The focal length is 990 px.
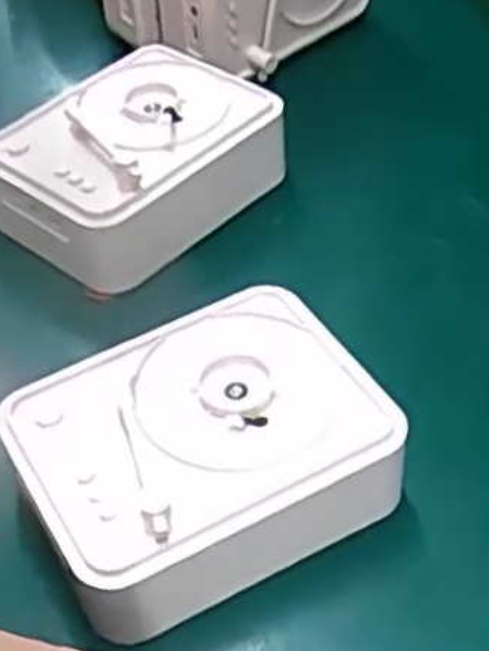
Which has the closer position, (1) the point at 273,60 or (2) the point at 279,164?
(2) the point at 279,164

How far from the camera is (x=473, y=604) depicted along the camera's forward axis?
34.1 centimetres

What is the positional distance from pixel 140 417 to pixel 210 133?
0.18 m

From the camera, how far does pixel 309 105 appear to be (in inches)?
21.42

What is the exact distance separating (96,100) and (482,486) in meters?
0.26

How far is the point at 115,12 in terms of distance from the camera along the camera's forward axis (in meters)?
0.60

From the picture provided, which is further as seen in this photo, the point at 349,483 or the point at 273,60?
the point at 273,60

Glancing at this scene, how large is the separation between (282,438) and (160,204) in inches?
5.85

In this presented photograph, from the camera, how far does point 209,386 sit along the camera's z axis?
356mm

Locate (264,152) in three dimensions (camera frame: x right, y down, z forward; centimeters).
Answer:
(0.9, -8.1, 48.5)

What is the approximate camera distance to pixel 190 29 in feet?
1.80

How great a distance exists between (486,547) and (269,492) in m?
0.09

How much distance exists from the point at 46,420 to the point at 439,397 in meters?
0.16

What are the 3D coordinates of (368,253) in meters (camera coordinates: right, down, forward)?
(0.058, -0.032, 0.474)

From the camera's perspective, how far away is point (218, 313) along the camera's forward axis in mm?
383

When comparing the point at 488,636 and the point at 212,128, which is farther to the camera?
the point at 212,128

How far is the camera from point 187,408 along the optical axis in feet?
1.15

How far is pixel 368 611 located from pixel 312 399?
7.8cm

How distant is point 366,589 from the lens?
1.152 ft

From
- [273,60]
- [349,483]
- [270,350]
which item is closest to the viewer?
[349,483]

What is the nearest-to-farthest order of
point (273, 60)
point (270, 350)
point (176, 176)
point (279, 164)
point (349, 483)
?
point (349, 483), point (270, 350), point (176, 176), point (279, 164), point (273, 60)

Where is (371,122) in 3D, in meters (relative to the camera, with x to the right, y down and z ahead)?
(0.066, -0.105, 0.543)

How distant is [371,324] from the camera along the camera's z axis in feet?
1.45
